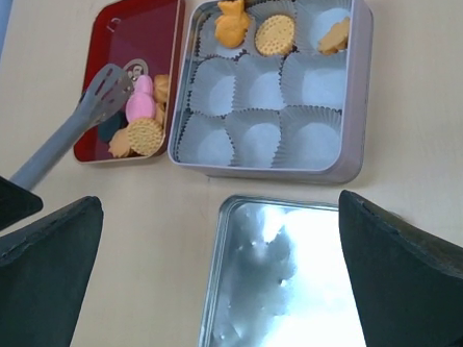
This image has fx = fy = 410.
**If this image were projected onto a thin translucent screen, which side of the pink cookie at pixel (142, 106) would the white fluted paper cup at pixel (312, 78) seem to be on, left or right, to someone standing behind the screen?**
left

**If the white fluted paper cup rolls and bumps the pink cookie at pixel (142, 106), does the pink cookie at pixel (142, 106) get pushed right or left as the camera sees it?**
left

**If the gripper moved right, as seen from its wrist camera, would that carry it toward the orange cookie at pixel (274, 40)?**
yes

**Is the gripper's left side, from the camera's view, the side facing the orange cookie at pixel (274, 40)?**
no

